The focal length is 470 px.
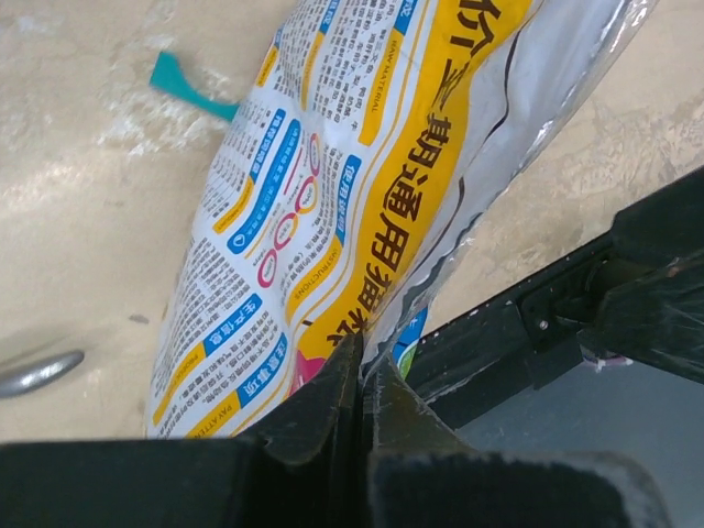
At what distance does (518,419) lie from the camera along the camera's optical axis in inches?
19.75

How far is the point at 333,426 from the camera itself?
0.080 meters

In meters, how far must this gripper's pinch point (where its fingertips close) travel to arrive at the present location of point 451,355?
0.335

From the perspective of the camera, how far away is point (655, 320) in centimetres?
9.7

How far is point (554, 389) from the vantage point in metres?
0.505

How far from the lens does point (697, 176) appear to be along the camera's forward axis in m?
0.149

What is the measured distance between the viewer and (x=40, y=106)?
1.092 feet

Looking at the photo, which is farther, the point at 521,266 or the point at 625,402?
the point at 625,402

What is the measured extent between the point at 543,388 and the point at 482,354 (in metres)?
0.095

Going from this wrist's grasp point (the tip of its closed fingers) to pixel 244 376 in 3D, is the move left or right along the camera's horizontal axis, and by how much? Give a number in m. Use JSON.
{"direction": "left", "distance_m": 0.049}

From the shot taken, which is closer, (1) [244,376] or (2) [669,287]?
(2) [669,287]

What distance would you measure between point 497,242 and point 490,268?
0.027m

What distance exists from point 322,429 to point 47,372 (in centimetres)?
32.8

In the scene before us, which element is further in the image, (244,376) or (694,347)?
(244,376)

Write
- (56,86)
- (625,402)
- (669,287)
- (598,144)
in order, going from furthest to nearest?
(625,402)
(598,144)
(56,86)
(669,287)

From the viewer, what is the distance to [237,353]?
8.27 inches

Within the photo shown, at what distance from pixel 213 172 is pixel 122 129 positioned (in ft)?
0.332

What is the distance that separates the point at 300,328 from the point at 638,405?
540 millimetres

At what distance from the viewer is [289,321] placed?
0.190m

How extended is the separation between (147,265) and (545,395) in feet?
1.365

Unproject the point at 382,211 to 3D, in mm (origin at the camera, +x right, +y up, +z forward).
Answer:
(10, 17, 154)

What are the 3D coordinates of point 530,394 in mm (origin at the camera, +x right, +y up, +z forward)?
(194, -142, 497)

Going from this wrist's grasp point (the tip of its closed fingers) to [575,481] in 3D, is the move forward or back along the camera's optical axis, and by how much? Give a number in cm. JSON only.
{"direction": "back", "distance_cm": 11.8}

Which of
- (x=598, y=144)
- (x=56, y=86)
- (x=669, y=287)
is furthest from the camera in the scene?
(x=598, y=144)

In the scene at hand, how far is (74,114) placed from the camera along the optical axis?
33.9cm

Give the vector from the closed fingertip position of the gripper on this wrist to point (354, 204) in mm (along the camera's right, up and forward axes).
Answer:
(-3, 47, 18)

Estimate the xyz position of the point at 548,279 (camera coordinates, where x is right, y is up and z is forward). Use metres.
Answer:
(0.200, -0.016, 0.466)
